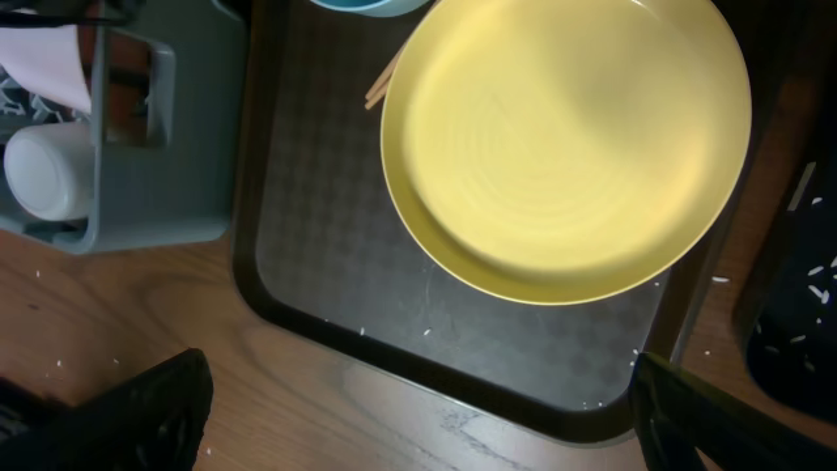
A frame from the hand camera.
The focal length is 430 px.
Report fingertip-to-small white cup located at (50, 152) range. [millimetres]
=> 266
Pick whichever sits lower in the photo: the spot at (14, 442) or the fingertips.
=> the spot at (14, 442)
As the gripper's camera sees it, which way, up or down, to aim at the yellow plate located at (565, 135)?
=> up
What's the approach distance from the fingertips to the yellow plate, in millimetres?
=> 168
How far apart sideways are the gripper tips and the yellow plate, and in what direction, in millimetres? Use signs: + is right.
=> 84
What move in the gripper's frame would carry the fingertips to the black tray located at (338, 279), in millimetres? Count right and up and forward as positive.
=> [-56, -84, 190]
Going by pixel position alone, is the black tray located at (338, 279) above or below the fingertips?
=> above
